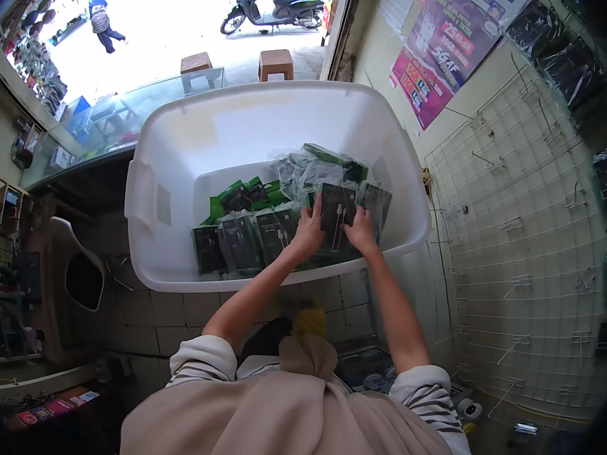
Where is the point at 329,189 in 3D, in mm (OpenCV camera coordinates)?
(61, -89, 539)

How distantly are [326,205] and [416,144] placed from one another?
26.72 inches

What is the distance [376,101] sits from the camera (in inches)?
22.85

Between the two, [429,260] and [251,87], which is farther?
[429,260]

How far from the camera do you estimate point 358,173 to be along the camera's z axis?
30.91 inches

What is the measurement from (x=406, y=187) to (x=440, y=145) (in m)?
0.370

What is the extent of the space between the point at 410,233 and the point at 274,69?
1906 millimetres

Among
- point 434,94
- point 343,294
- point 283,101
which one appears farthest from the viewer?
point 343,294

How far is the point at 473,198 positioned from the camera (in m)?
0.644

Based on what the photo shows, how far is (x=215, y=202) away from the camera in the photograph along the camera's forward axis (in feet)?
2.701

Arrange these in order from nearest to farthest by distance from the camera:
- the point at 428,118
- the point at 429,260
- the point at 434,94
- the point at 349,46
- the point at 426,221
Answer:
1. the point at 426,221
2. the point at 434,94
3. the point at 428,118
4. the point at 429,260
5. the point at 349,46

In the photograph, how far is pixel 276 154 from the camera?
85.1cm

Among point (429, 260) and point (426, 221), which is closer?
point (426, 221)

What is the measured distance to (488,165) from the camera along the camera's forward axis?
0.543 m

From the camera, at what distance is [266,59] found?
1.651 meters

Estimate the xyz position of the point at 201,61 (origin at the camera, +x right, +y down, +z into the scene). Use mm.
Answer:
(-937, -1530, 1589)

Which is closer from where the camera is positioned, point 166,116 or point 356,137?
point 166,116

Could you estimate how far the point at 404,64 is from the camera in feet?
2.636

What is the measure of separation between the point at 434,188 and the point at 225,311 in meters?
0.887

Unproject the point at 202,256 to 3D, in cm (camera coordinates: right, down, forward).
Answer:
(-32.7, 9.5, 70.1)

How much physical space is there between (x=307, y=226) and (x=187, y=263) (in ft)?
1.487

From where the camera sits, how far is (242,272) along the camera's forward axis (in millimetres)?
670

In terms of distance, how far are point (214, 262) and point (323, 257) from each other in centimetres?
39.3
